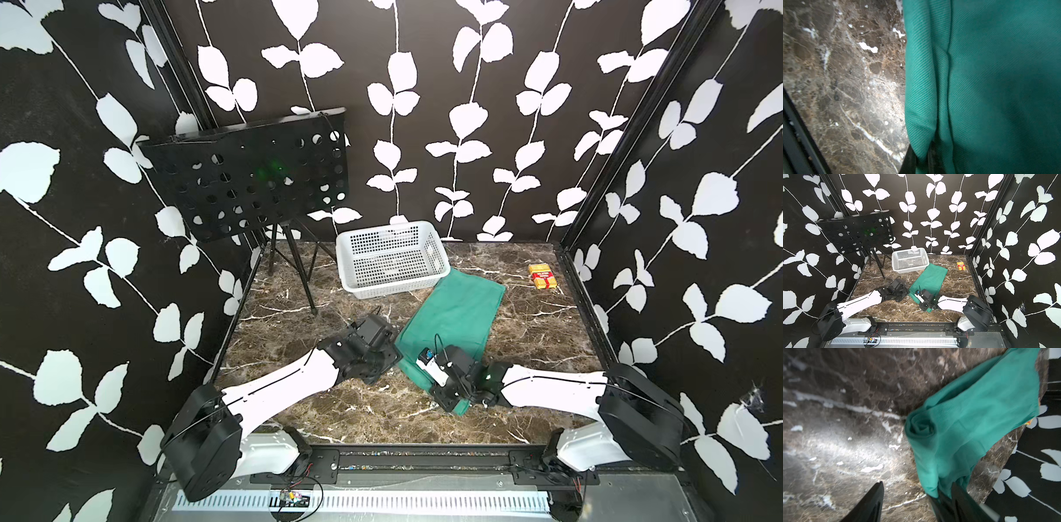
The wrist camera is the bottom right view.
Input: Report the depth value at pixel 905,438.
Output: I'd estimate 16.6 centimeters.
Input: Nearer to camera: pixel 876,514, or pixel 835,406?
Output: Should be pixel 876,514.
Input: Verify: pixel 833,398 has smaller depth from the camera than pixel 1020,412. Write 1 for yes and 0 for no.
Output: 1
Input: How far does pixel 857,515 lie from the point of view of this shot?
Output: 6.1 centimeters from the camera.
